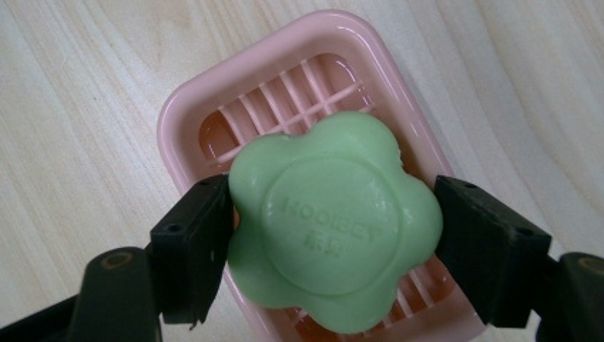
From where this photo was taken, how far away is the point at (523,228)? Report lengths in millimetres. About 65 millimetres.
Please compare the pink soap dish located at (187,113) and the green flower-shaped soap located at (332,228) and say which is nearer to the camera. Looks like the green flower-shaped soap.
From this vantage point, how far off is the point at (29,16)? Report lengths in millimetres. Approximately 144 millimetres.
In terms of depth, which comes first from the camera: the point at (235,168) or the point at (287,59)? the point at (235,168)
Say the depth of the point at (116,314). Report lengths in millimetres. About 50 millimetres from the camera.
What distance is the point at (591,211) from the camera at? Report lengths in millimetres. About 128 millimetres from the camera.
Depth estimate for the point at (486,309), please. Report lengths in millimetres. Roughly 71 millimetres.
